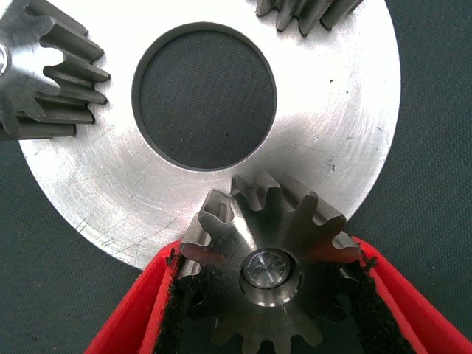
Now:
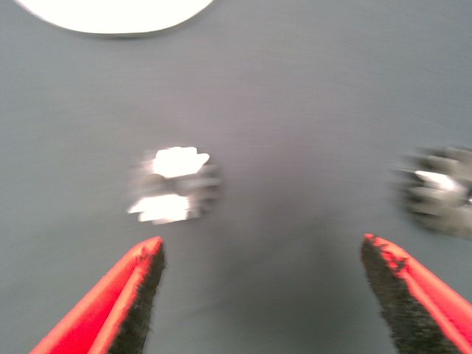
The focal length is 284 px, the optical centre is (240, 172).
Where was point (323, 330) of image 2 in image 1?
out of view
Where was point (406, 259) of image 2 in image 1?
on the gripper
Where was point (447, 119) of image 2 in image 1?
out of view
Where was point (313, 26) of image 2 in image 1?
out of view
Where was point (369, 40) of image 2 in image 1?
out of view
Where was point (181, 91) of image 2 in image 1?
out of view
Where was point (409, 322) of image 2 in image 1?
on the gripper
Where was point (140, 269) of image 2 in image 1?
on the gripper
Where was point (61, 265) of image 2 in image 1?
out of view
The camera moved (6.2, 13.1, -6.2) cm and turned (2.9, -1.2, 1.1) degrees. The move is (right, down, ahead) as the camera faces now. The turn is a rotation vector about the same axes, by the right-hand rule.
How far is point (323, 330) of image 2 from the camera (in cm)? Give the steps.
Match in image 1: out of view, so can't triangulate
Depth by eye ≈ 17.9 cm
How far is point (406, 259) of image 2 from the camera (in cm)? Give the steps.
Match in image 1: it moves with the camera, so can't triangulate
Depth by eye ≈ 7.6 cm
